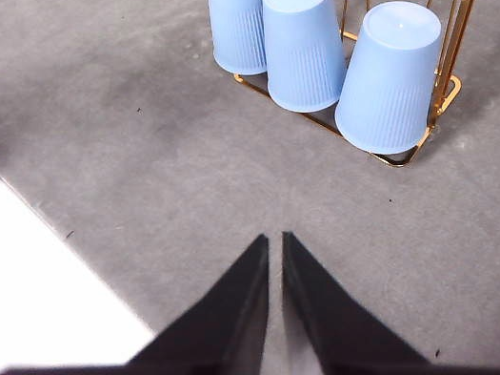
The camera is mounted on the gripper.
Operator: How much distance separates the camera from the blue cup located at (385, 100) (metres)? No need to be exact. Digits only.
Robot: 0.33
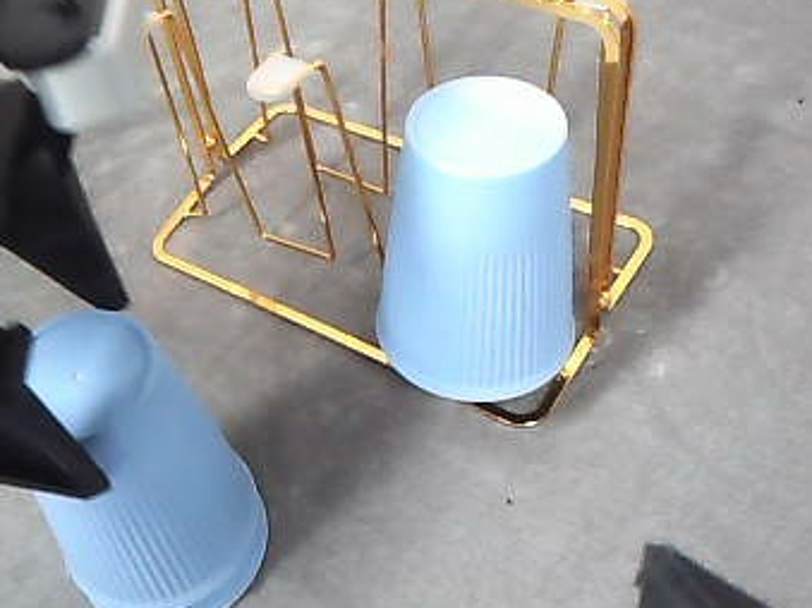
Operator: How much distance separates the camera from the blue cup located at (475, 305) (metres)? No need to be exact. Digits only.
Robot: 0.40
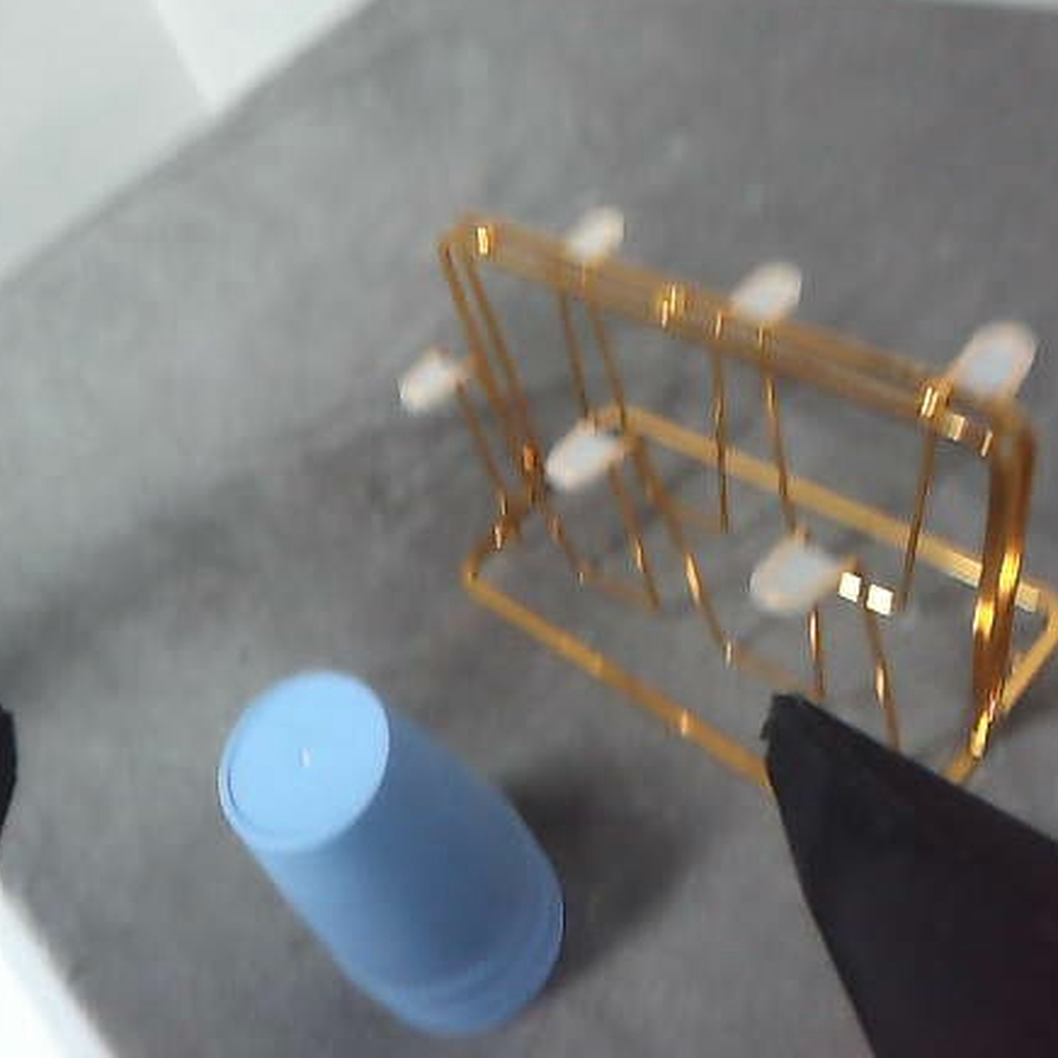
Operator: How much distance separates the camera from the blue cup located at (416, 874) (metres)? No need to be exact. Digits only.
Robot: 0.33
